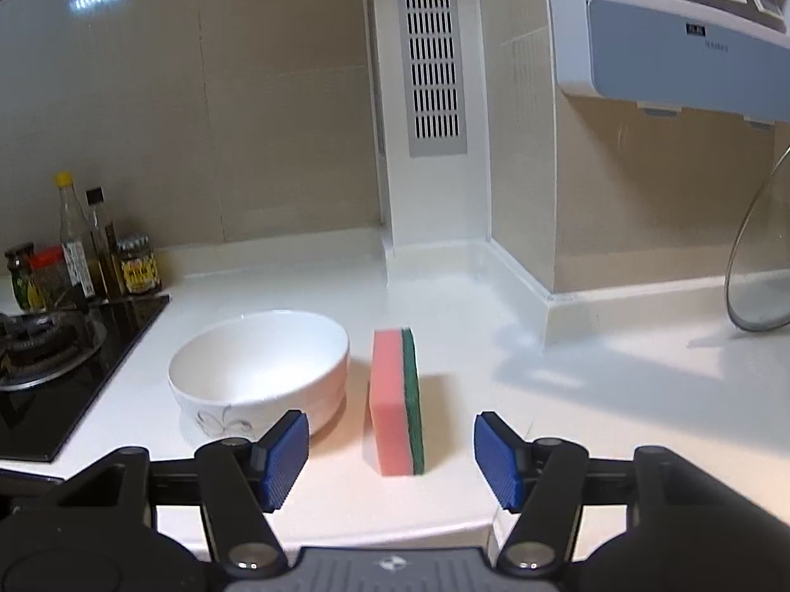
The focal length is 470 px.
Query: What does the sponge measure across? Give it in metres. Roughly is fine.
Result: 0.03 m
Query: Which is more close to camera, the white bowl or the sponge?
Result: the sponge
